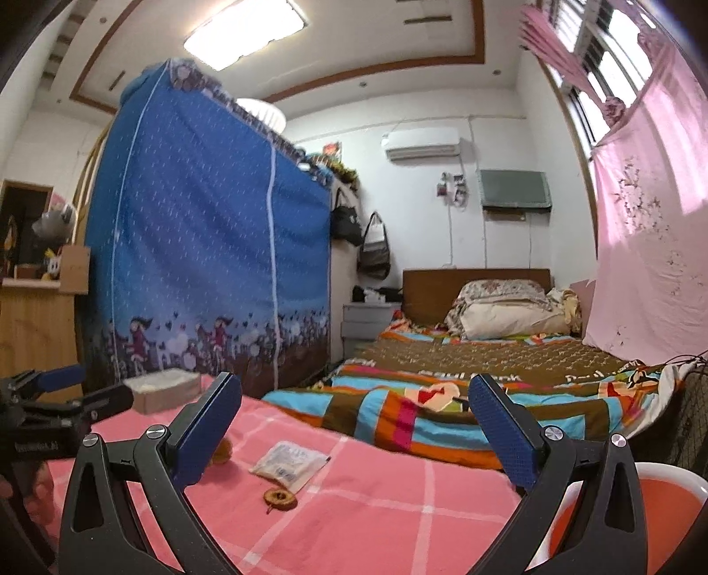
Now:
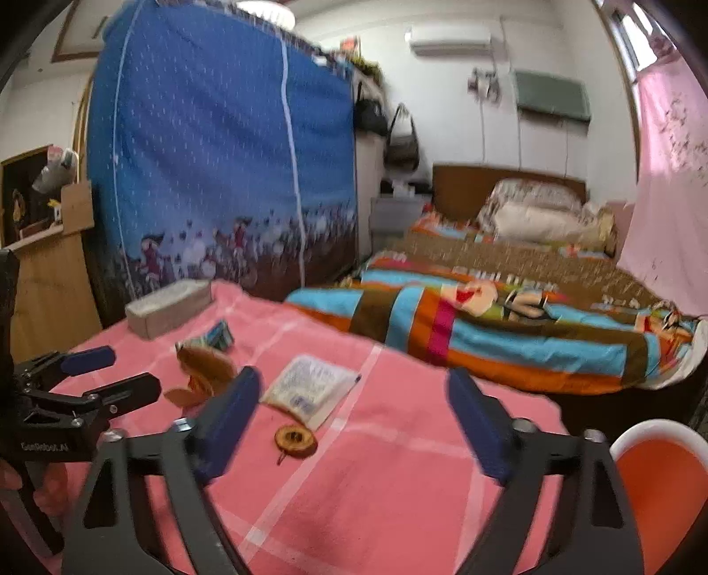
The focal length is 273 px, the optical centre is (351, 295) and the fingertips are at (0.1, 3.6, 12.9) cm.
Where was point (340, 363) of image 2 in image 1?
[314, 448]
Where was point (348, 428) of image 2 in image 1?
[321, 492]
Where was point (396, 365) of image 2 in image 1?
[360, 450]
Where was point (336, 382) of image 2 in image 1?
[311, 461]
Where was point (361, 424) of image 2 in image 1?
[331, 489]
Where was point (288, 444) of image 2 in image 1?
[274, 500]
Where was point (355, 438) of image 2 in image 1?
[326, 498]
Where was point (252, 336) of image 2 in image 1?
[240, 425]
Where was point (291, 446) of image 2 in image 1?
[277, 501]
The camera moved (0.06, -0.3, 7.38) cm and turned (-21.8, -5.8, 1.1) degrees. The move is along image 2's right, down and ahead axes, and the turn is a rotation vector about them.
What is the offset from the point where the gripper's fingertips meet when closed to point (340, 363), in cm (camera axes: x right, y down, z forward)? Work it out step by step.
Match in image 1: (314, 448)
Lens distortion: too large to triangulate
Depth by eye ≈ 24.3 cm
Right of the camera = (x - centre x) · depth / focal length = (340 - 351) · 24.3 / 273 = -1.0 cm
Down from the camera = (y - centre y) · depth / focal length = (363 - 295) · 24.3 / 273 = 6.1 cm
Offset = (right, down, depth) - fingertips = (-1.0, 6.1, 24.3) - (0.1, 3.6, 12.9) = (-1.1, 2.5, 11.4) cm
Is that point where the fingertips would close? no
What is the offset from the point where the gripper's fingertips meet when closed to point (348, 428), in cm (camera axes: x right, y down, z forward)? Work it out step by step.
Match in image 1: (321, 492)
Lens distortion: too large to triangulate
Depth by eye ≈ 17.5 cm
Right of the camera ≈ -0.2 cm
Down from the camera ≈ 9.3 cm
Offset = (right, down, depth) - fingertips = (-0.2, 9.3, 17.5) - (0.1, 3.6, 12.9) = (-0.3, 5.7, 4.6) cm
Is that point where the fingertips would close? no
